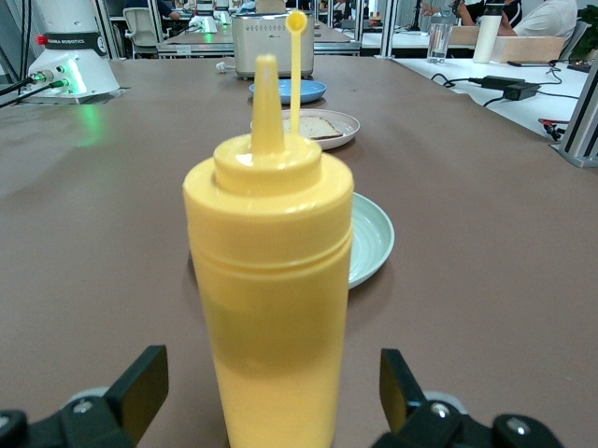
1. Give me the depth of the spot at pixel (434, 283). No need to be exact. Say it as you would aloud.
thirty-three centimetres
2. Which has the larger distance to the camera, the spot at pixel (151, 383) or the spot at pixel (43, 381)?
the spot at pixel (43, 381)
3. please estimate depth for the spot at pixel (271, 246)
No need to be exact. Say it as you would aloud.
twelve centimetres
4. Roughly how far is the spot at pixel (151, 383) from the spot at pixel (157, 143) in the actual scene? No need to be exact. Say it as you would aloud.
fifty-nine centimetres
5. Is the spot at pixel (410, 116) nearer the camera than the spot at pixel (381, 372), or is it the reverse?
the spot at pixel (381, 372)
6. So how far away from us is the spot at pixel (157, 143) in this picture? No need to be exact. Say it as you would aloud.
sixty-five centimetres
